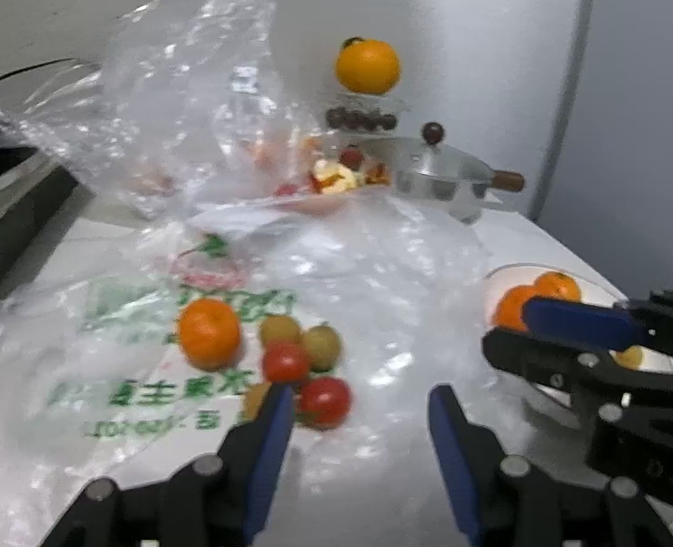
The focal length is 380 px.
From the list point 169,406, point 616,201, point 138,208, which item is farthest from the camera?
point 616,201

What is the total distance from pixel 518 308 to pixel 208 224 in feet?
0.731

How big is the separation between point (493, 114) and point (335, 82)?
1.186ft

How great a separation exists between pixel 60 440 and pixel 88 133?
1.003ft

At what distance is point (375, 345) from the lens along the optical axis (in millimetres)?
228

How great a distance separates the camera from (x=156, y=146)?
0.997ft

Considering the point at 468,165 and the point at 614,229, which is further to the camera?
the point at 614,229

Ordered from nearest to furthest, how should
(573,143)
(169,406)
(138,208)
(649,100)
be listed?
(169,406) < (138,208) < (649,100) < (573,143)

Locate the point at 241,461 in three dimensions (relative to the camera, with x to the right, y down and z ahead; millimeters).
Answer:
(-23, 44, 80)

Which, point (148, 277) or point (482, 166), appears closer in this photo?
point (148, 277)

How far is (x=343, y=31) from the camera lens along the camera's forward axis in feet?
1.802

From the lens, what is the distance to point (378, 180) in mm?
413

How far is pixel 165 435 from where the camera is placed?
169 mm

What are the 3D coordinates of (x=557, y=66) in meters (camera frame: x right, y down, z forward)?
(0.509, -0.503, 0.684)

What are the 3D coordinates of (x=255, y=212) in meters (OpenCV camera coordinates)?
(-0.060, -0.046, 0.276)

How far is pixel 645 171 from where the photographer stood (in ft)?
1.373

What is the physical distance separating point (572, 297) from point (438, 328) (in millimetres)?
123

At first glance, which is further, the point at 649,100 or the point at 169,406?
the point at 649,100

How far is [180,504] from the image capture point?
2.44 inches

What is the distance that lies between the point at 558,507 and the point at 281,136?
1.208ft

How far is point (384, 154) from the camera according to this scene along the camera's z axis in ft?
1.416

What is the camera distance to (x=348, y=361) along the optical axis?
22.4 centimetres

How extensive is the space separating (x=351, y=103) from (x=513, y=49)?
1.405 ft
